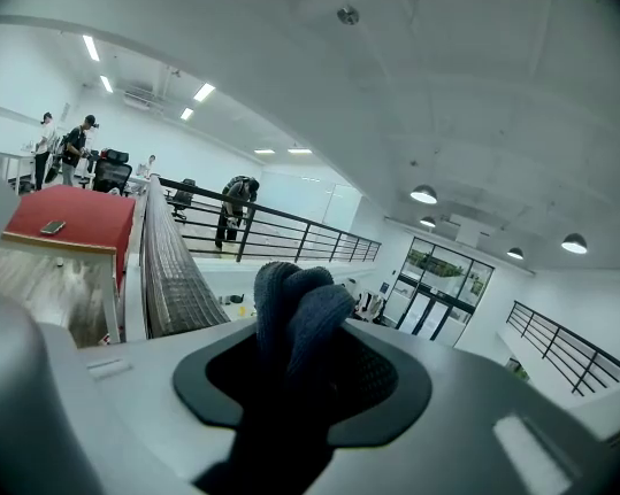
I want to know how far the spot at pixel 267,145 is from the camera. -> 547.7 cm
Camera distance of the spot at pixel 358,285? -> 706.5 cm
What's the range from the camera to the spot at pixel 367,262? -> 616.2 cm
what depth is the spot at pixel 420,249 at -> 606.4 cm
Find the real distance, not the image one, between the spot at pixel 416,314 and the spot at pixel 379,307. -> 157.9 cm
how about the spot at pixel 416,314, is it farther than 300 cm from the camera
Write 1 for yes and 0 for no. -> 1
